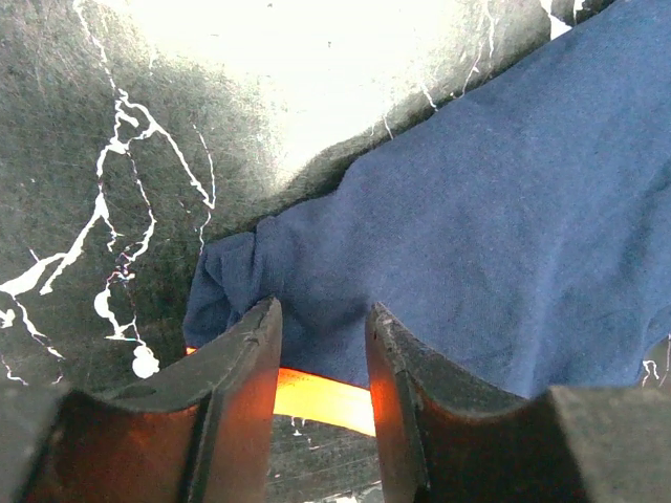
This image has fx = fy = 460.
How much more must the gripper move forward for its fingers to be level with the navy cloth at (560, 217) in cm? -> 2.6 cm.
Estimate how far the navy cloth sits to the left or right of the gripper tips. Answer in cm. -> Right by 8.1 cm.
